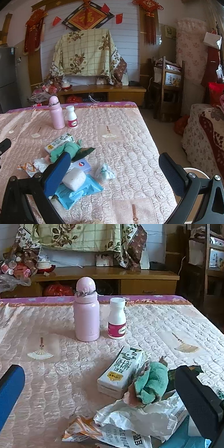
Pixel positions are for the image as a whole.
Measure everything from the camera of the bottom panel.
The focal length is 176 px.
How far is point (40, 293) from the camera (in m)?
1.49
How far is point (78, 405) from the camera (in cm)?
28.5
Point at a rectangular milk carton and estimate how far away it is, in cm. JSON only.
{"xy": [119, 371], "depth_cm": 31.2}
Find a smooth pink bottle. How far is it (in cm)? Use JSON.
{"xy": [86, 311], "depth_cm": 43.4}
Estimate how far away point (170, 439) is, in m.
0.20
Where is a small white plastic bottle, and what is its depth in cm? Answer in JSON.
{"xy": [116, 318], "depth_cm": 46.0}
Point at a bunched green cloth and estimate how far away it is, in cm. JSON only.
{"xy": [151, 385], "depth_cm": 26.8}
